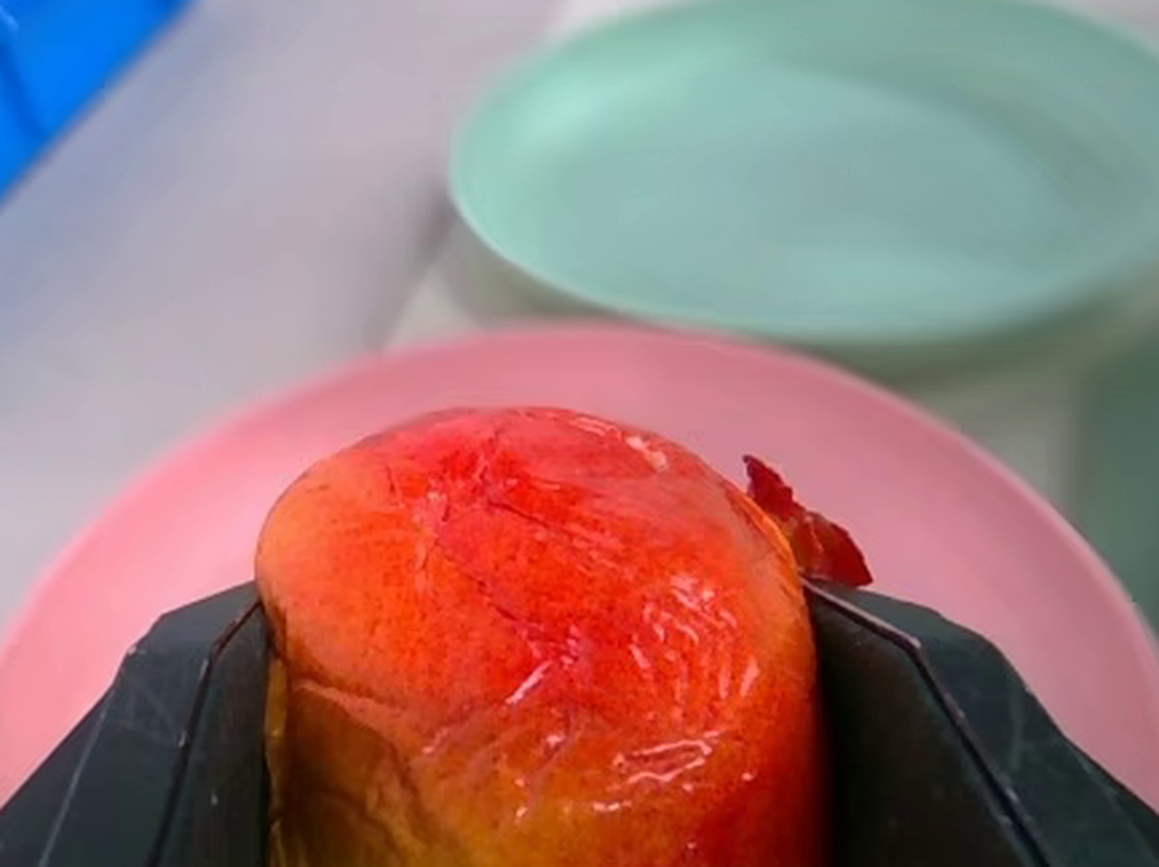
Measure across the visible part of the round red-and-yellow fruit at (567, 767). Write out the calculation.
Physical span: about 4.6 cm
Edge pixels: (275, 799), (818, 741)
Apparent span = sqrt((818 - 275)^2 + (799 - 741)^2) = 546 px
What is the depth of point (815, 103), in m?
0.332
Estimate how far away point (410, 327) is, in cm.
29.2
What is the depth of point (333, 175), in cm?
36.8
